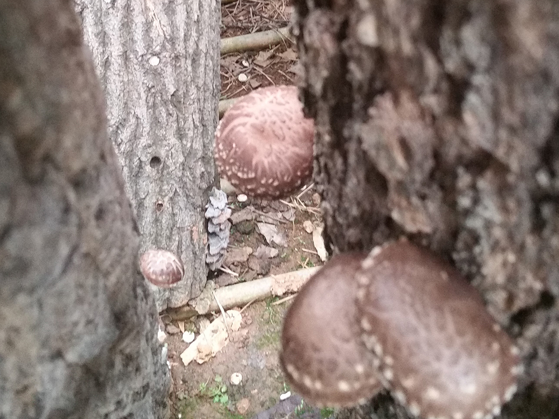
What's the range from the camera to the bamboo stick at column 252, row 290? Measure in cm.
89.3 cm
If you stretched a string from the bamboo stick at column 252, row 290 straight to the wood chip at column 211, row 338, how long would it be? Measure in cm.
6.3 cm
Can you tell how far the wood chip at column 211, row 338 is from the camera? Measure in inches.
34.0 in
